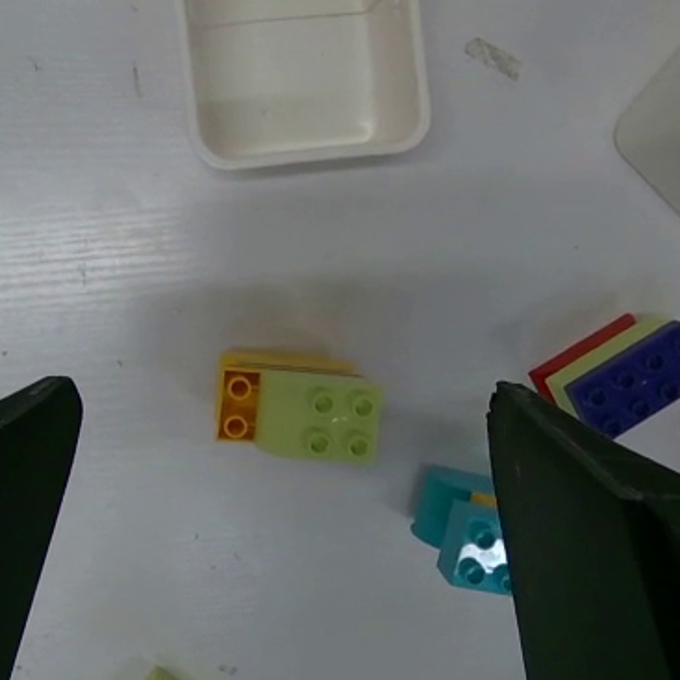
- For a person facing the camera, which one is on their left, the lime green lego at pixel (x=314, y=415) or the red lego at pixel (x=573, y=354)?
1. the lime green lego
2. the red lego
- 2
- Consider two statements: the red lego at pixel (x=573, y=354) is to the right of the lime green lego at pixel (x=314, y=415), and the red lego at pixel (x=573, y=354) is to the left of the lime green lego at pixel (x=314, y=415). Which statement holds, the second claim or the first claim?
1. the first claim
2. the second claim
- 1
